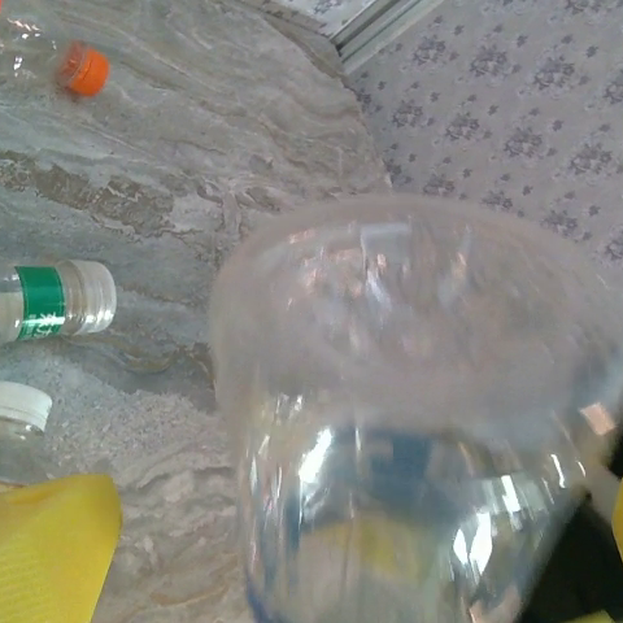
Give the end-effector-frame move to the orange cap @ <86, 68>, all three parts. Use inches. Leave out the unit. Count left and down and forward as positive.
(7.2, -2.9, 11.6)

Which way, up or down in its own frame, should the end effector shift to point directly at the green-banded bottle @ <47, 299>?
down

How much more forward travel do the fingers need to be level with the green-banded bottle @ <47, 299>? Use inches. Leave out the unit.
6.1

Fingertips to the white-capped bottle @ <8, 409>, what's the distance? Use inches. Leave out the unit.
7.9

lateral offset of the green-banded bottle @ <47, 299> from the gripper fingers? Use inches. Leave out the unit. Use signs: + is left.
6.1

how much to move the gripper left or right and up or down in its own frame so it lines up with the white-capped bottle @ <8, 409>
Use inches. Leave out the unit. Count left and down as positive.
(6.2, 2.5)

